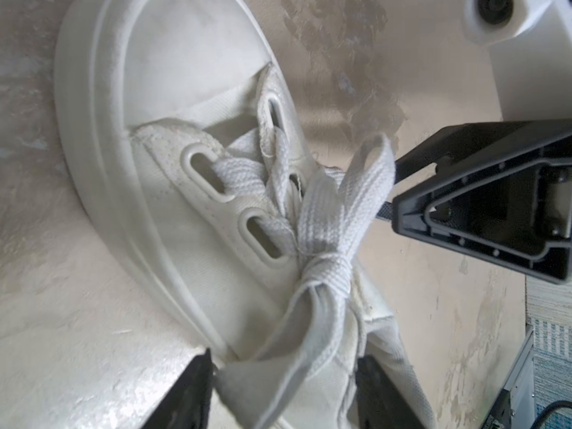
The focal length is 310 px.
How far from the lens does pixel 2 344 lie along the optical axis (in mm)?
119

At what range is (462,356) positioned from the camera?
429mm

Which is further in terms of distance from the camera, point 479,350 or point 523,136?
point 479,350

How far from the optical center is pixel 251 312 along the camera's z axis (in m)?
0.125

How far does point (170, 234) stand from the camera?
0.375ft

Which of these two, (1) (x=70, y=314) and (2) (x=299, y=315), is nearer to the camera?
(2) (x=299, y=315)

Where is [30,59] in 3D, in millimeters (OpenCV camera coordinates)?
(-100, -57, 116)

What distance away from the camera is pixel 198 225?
0.117 m

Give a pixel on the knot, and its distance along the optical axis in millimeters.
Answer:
(327,265), 115 millimeters

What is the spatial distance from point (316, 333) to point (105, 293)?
9.9 centimetres

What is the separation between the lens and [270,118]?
0.126 meters

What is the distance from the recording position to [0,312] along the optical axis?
11.7cm

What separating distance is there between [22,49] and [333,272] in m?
0.143

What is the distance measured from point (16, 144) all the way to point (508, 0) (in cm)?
21.4

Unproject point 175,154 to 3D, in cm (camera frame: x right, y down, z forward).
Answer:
(-4.0, -2.0, 10.9)

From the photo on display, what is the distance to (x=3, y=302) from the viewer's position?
0.118m

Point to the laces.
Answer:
(343, 198)

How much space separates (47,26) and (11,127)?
4.1 cm

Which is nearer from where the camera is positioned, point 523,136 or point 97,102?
point 97,102
